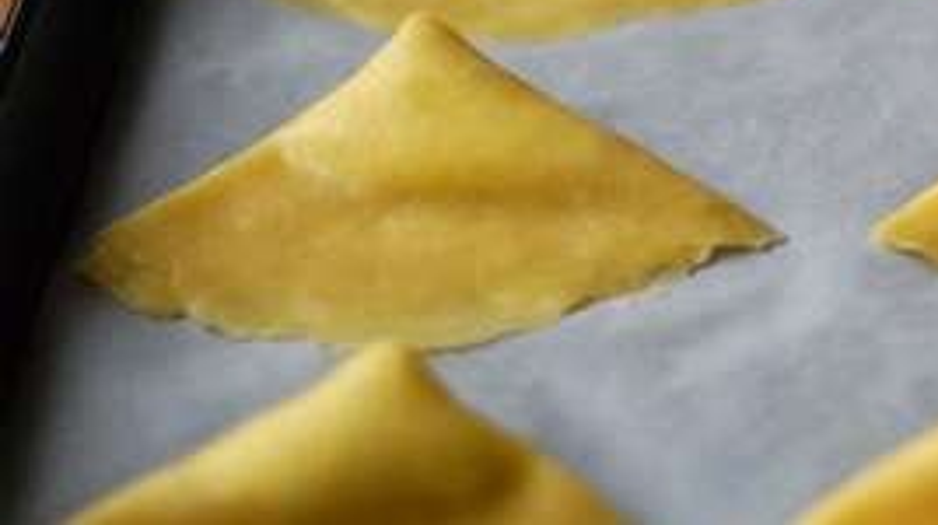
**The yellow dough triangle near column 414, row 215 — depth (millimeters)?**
The distance from the camera to the yellow dough triangle near column 414, row 215 is 785 mm.

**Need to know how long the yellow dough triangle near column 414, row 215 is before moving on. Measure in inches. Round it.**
The estimate for the length of the yellow dough triangle near column 414, row 215 is 5 in.

